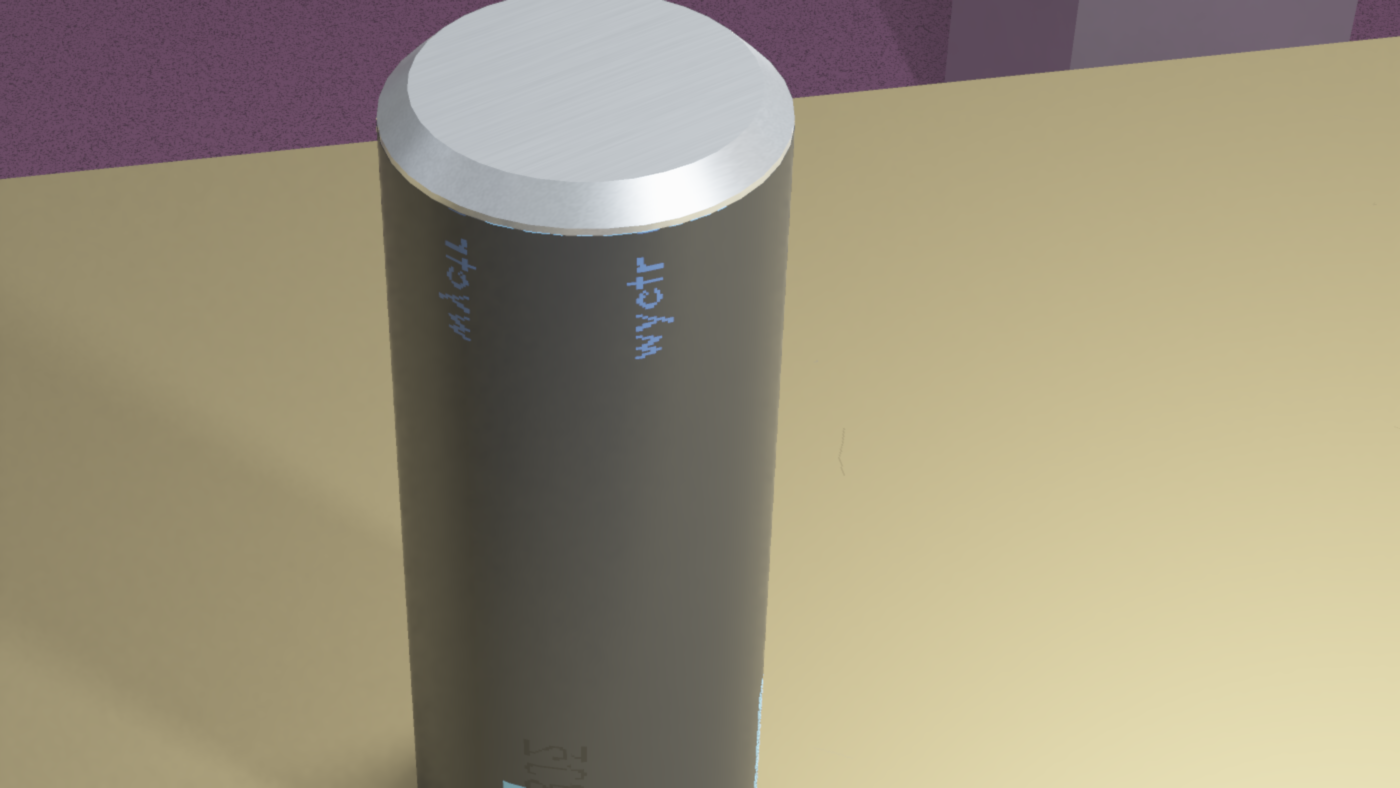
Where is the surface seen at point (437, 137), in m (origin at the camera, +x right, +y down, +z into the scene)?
(-0.032, -0.031, 0.318)

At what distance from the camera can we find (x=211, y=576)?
17.76 inches

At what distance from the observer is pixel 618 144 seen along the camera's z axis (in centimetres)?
31.8

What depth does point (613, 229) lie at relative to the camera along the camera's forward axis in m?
0.311

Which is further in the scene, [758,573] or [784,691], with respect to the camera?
[784,691]

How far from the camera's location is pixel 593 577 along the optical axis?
1.136 ft

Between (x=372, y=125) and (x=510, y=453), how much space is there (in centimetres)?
182.2

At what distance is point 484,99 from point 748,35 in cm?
194.7

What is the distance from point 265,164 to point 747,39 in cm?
172.0

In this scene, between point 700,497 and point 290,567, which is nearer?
point 700,497

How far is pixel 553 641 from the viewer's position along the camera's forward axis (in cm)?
35.4

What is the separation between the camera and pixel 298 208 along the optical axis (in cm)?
53.7

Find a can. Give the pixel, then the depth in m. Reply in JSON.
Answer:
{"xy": [586, 390], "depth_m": 0.326}

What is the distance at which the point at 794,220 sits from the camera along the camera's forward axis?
0.539m

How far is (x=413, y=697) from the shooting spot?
15.32 inches

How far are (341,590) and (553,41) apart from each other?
5.70 inches

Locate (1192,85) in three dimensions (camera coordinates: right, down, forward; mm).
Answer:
(110, -69, 584)

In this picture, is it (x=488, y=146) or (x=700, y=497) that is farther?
(x=700, y=497)
